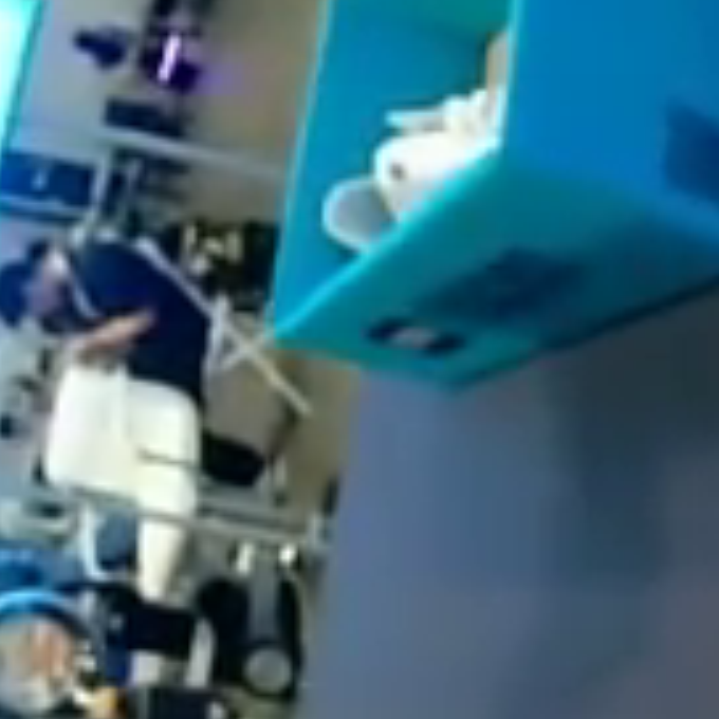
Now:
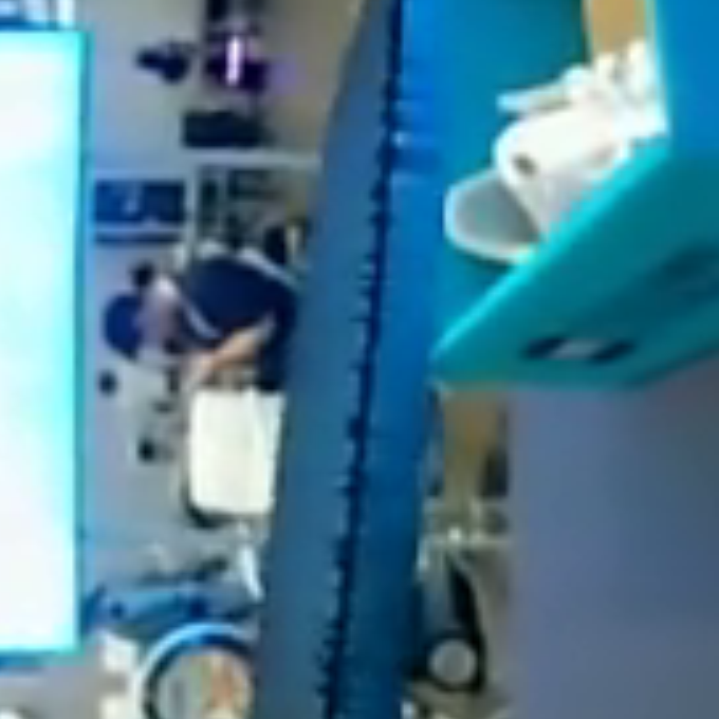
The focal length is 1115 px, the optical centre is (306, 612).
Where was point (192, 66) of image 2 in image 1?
[127, 55]
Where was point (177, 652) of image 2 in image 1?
[3, 616]
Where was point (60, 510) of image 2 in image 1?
out of view
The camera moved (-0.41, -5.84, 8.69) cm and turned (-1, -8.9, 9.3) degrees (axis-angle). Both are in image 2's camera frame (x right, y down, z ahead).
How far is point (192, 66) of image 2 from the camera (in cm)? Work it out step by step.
Same point in image 1: (127, 55)
Lens distortion: too large to triangulate
Depth by eye ~ 600.4 cm
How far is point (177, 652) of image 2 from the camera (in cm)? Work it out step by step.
Same point in image 1: (3, 616)
Lens distortion: too large to triangulate
Depth by eye ~ 328.2 cm
